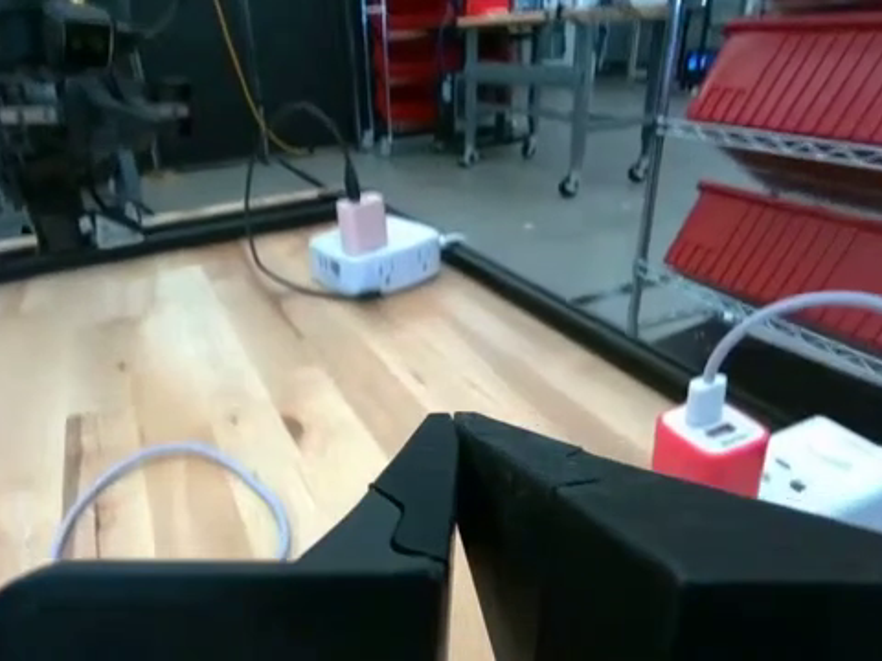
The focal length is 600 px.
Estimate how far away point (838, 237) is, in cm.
111.7
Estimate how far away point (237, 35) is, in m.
4.014
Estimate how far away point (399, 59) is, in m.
4.469
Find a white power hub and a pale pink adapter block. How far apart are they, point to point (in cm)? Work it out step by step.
White power hub: at (379, 272), depth ≈ 54.5 cm
Pale pink adapter block: at (359, 213), depth ≈ 53.2 cm
Gap across the image ≈ 5.4 cm
Depth gap = 54.5 - 53.2 = 1.3 cm
Total distance = √(gap across the image² + depth gap²) = √(5.4² + 1.3²) = 5.6 cm
